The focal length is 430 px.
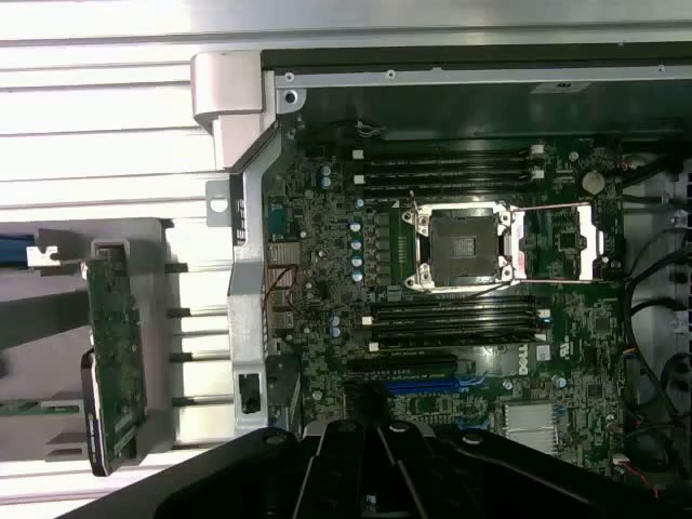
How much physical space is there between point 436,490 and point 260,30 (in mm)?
384

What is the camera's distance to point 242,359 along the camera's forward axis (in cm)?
20.7

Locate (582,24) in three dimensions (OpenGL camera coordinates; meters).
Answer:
(0.204, 0.207, -0.363)

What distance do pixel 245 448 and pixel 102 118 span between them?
1.202 ft

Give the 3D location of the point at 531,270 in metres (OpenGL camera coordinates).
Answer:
(0.158, -0.005, -0.360)

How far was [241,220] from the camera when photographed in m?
0.22

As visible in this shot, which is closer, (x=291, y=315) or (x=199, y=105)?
(x=199, y=105)

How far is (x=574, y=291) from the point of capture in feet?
1.20

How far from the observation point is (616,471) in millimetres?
371

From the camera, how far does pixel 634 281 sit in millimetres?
350

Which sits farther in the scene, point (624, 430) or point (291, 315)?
point (624, 430)

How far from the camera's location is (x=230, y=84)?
20.3 cm

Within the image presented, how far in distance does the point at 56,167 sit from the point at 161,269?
12.7 cm

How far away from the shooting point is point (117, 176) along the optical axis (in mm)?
366

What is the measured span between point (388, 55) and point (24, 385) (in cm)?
39.5

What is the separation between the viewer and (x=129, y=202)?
367 millimetres

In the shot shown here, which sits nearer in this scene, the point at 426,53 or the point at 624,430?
the point at 426,53

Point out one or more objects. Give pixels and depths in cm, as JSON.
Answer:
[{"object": "motherboard", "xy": [324, 249], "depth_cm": 35.5}, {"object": "gpu", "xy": [115, 356], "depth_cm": 30.7}]
